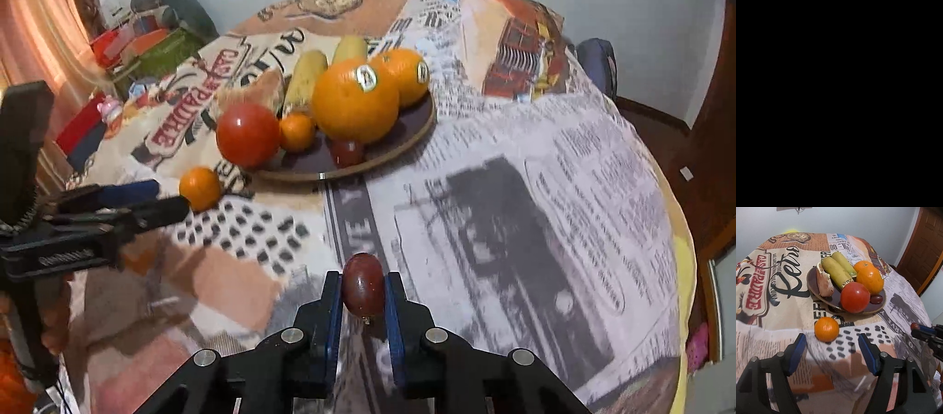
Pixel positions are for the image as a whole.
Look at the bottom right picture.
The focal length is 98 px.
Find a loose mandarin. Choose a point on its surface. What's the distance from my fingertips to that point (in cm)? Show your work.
Where the fingertips would meet: at (832, 335), depth ≈ 13.1 cm
Loose mandarin: at (826, 329), depth ≈ 13.2 cm
Forward = object depth − fingertip depth = 13.2 − 13.1 = 0.1 cm
Right of the fingertips ≈ -0.8 cm
Down from the fingertips ≈ -0.8 cm
Distance = √(forward² + right² + down²) = √(0.1² + (-0.8)² + (-0.8)²) = 1.1 cm
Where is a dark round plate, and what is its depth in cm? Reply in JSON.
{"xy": [811, 283], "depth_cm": 19.2}
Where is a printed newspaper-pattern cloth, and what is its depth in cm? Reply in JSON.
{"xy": [768, 286], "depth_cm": 18.7}
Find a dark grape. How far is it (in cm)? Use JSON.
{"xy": [876, 299], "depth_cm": 19.6}
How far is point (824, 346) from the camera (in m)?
0.141
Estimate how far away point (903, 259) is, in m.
1.478
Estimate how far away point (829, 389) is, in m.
0.097
